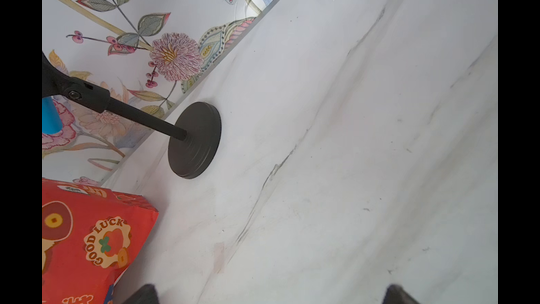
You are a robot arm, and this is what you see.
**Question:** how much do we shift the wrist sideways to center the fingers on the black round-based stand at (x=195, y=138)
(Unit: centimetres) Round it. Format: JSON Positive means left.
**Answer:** {"left_cm": 10}

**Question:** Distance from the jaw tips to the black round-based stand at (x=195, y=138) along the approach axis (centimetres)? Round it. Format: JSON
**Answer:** {"value_cm": 26}

